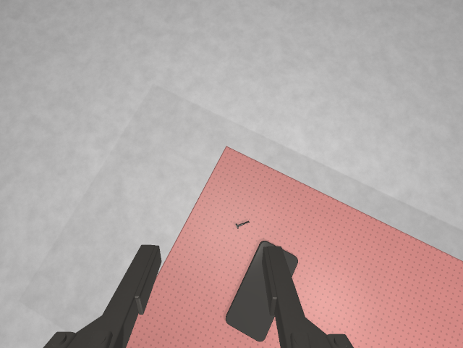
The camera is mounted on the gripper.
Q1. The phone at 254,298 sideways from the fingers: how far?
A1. It's 5.1 centimetres to the right.

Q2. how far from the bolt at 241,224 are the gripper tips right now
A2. I'd put it at 28.4 centimetres.

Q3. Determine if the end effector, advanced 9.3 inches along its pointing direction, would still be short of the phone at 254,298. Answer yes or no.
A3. No.

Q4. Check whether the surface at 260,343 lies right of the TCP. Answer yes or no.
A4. Yes.

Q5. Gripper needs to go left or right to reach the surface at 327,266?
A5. That's right.

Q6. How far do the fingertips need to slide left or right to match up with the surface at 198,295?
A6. 4.5 centimetres to the left, approximately.

